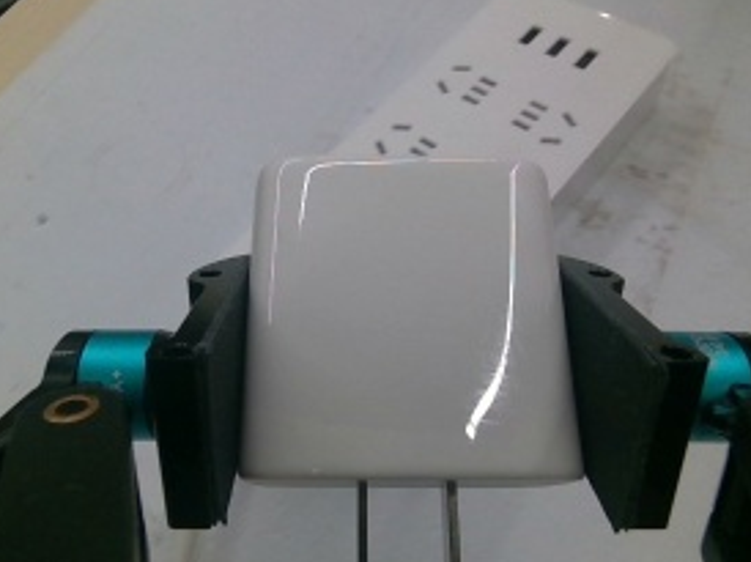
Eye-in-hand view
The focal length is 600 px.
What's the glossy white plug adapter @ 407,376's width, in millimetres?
Close to 48mm.
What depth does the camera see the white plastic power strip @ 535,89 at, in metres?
It's roughly 0.251m from the lens.
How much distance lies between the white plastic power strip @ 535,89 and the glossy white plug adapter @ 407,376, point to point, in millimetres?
Straight line: 203mm.
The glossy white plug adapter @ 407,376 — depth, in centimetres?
It's roughly 8.9cm from the lens.
